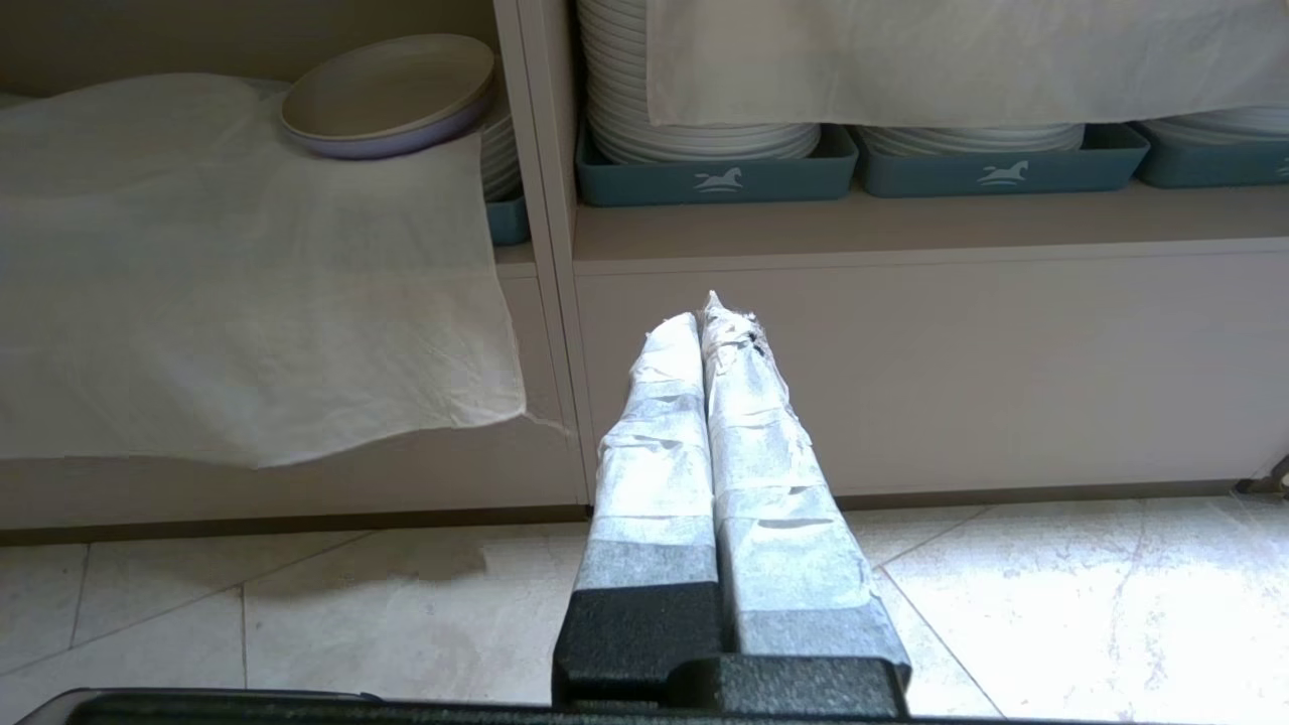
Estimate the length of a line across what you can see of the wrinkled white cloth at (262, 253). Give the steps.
True size ≈ 38.1 cm
Edges: (262, 84), (262, 466)
Size in pixels = 466 − 84 = 382 px
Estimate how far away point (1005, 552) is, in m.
0.767
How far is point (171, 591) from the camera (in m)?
0.777
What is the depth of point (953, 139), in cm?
57.2
